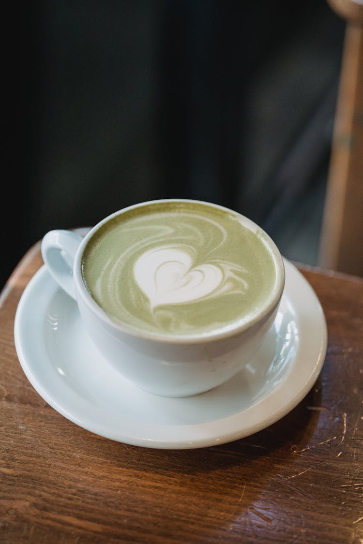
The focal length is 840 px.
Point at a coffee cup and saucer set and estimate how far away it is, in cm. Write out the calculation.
Pixel: (169, 327)
Edge pixels: (16, 316), (325, 338)
Apparent size = √((325 - 16)² + (338 - 316)²) = 310 px
True size ≈ 15.3 cm
Distance = focal length × true size / apparent size = 840 × 15.3 / 310 = 41.5 cm
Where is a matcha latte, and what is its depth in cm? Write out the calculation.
Pixel: (178, 269)
Edge pixels: (82, 264), (274, 273)
Apparent size = √((274 - 82)² + (273 - 264)²) = 192 px
True size ≈ 9.6 cm
Distance = focal length × true size / apparent size = 840 × 9.6 / 192 = 42.0 cm
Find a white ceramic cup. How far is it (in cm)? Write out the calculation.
Pixel: (154, 349)
Edge pixels: (44, 262), (247, 362)
Apparent size = √((247 - 44)² + (362 - 262)²) = 226 px
True size ≈ 10.5 cm
Distance = focal length × true size / apparent size = 840 × 10.5 / 226 = 39.0 cm
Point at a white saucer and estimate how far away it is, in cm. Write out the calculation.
Pixel: (156, 415)
Edge pixels: (22, 367), (314, 378)
Apparent size = √((314 - 22)² + (378 - 367)²) = 292 px
True size ≈ 14.6 cm
Distance = focal length × true size / apparent size = 840 × 14.6 / 292 = 42.0 cm
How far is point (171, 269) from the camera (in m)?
0.420
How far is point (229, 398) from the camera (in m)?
0.415
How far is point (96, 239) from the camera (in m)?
0.431
